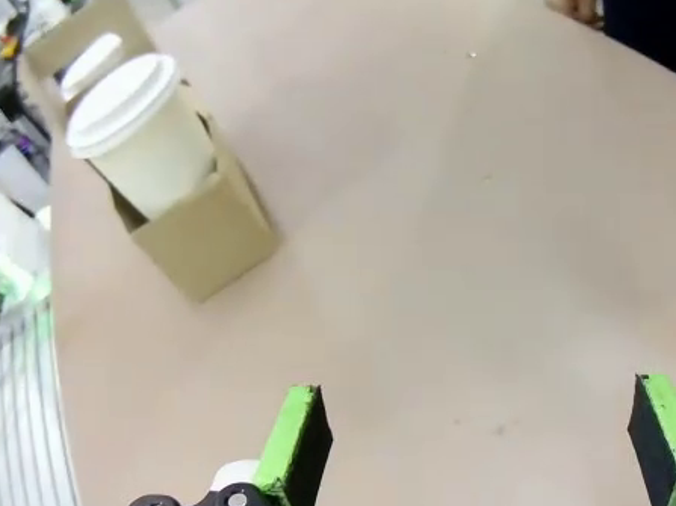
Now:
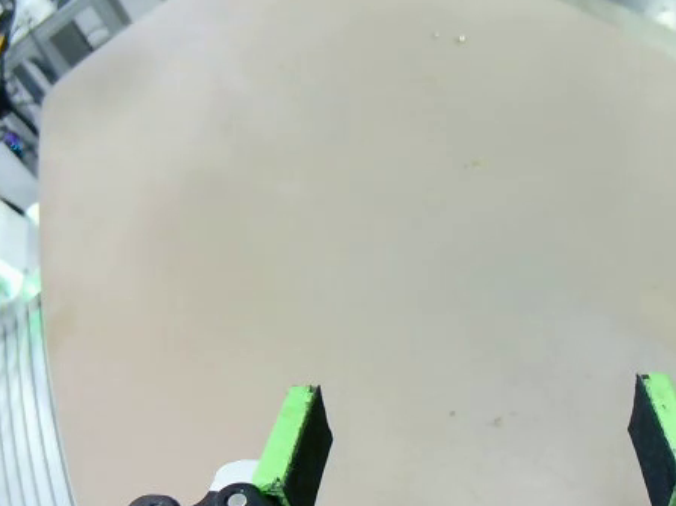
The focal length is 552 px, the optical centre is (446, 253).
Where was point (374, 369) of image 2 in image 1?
[380, 375]
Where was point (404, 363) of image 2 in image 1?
[410, 370]
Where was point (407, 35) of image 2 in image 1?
[418, 49]
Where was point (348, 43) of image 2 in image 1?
[360, 56]
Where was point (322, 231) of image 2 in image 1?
[332, 240]
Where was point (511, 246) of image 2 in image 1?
[517, 258]
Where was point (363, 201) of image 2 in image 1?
[373, 212]
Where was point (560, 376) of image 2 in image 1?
[563, 386]
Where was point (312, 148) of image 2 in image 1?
[323, 159]
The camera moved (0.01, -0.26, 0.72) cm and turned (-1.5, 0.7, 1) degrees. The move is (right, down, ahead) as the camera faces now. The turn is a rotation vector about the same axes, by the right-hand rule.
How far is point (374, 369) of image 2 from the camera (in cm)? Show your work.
Same point in image 1: (380, 375)
Lens distortion: small
Without the rotation = (380, 375) rotated by (1.5, -0.7, -1) degrees = (376, 361)
Parallax in y = 361 − 369 = -8 px, too small to triangulate
Estimated depth ≈ 33.0 cm
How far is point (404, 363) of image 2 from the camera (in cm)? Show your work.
Same point in image 1: (410, 370)
Lens distortion: small
Without the rotation = (410, 370) rotated by (1.5, -0.7, -1) degrees = (405, 356)
Parallax in y = 356 − 363 = -7 px, too small to triangulate
Estimated depth ≈ 32.8 cm
